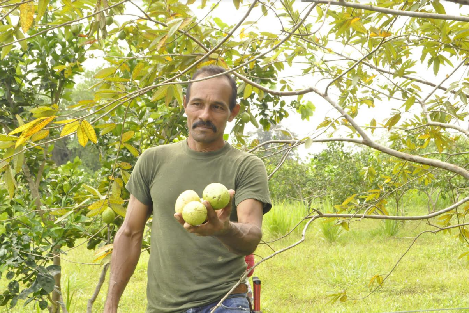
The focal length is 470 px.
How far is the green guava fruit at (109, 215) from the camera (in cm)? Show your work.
Edge pixels: (108, 206), (108, 224)
Real size ≈ 8.3 cm
Apparent size = 224 - 206 = 18 px
Distance from the camera = focal length × real size / apparent size = 470 × 8.3 / 18 = 216.7 cm
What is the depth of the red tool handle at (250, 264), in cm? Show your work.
Edge pixels: (247, 255), (250, 276)
Real size ≈ 11.4 cm
Apparent size = √((250 - 247)² + (276 - 255)²) = 21 px
Distance from the camera = focal length × real size / apparent size = 470 × 11.4 / 21 = 255.1 cm
